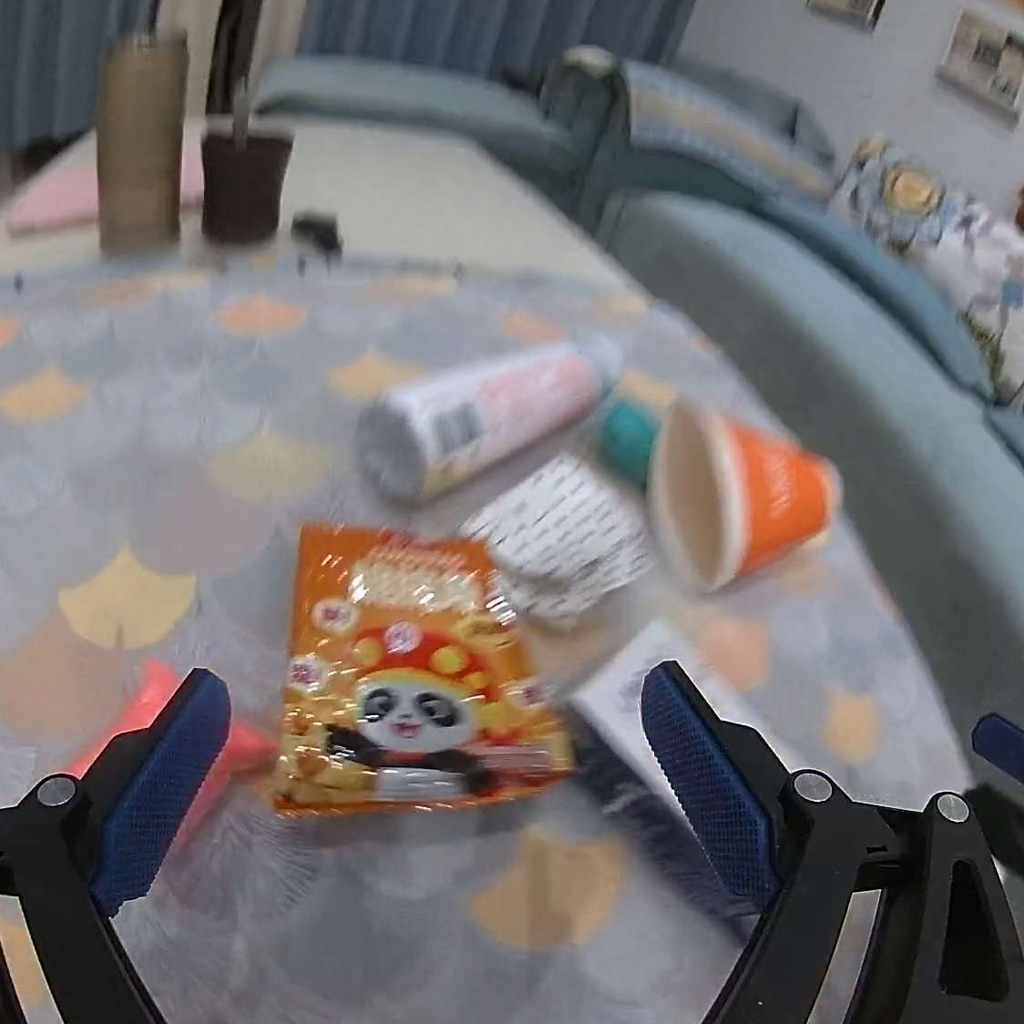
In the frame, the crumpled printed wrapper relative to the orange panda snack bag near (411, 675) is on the right.
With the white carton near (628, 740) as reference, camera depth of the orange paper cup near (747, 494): farther.
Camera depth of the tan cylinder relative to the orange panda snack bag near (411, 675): farther.
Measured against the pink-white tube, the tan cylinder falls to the left in the image.
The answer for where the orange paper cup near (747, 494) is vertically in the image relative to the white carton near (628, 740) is up.
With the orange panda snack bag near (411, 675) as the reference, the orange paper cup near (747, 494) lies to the right in the picture.
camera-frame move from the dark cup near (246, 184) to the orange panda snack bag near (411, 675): 13.9cm right, 31.0cm down and 18.6cm back
